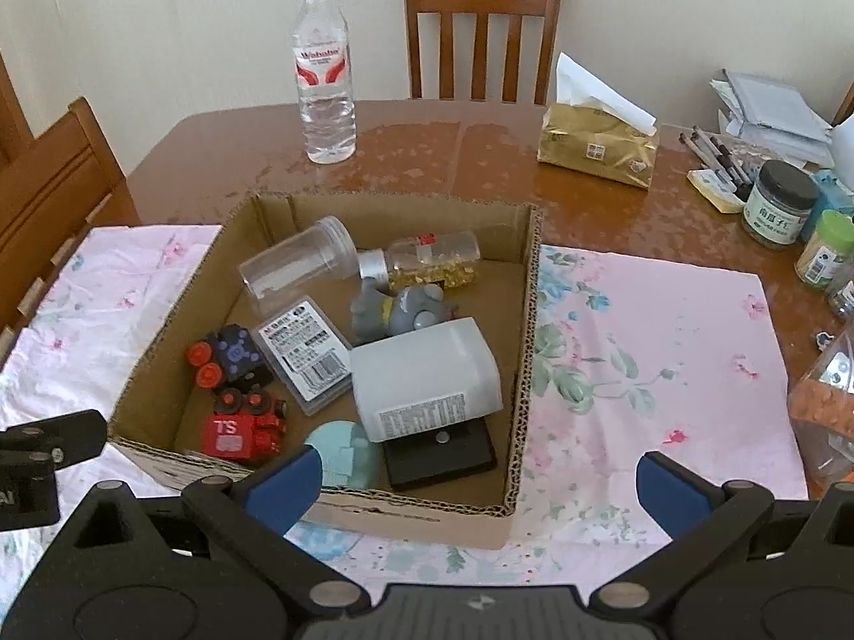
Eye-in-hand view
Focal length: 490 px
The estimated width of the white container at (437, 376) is 8.3 cm.
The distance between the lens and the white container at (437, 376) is 27.8 cm.
